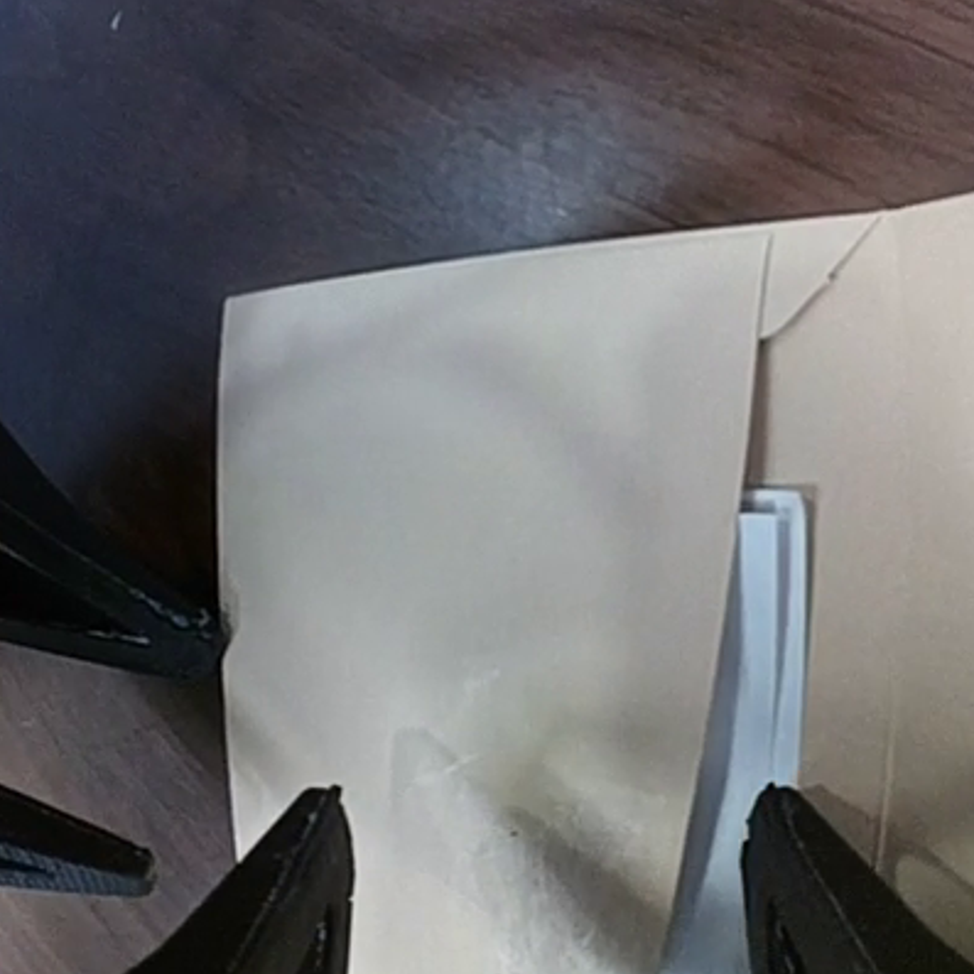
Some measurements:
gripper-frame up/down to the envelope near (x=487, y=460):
Up by 0.033 m.
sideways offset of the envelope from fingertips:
Left by 0.008 m.
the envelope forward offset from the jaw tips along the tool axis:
0.038 m.
